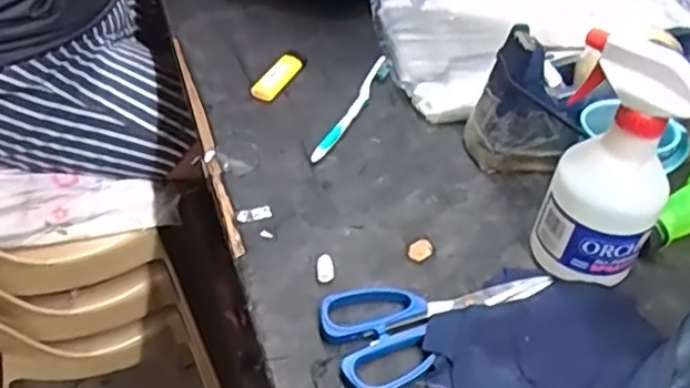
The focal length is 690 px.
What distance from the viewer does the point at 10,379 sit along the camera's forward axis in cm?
91.6

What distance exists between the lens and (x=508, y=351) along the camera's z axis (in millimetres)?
470

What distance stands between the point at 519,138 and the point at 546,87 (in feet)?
0.161

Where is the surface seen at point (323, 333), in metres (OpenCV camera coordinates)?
(-0.015, 0.097, 0.476)

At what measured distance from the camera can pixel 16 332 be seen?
84.0 centimetres

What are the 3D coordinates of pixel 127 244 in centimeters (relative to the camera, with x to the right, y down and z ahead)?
(-25.8, 6.0, 81.4)

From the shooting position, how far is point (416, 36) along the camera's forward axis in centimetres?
77.2

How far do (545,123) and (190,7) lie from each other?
0.414m

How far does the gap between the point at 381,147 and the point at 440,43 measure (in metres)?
0.195

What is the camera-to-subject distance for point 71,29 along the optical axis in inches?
30.82

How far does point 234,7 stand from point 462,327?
0.480 metres

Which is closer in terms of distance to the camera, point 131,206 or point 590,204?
point 590,204

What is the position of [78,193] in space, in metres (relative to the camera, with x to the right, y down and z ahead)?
(-0.310, -0.001, 0.799)

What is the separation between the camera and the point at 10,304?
2.631 ft

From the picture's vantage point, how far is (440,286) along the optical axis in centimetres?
52.1

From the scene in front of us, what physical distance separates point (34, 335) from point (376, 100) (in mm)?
522

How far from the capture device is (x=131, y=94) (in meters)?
0.802

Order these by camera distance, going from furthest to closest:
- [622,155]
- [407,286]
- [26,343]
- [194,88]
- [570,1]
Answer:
[26,343], [570,1], [194,88], [407,286], [622,155]

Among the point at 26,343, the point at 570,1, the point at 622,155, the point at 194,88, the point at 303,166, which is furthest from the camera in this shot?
the point at 26,343

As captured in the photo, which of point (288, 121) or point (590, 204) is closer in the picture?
point (590, 204)

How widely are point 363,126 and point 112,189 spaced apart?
34.3 centimetres

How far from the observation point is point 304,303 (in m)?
0.499
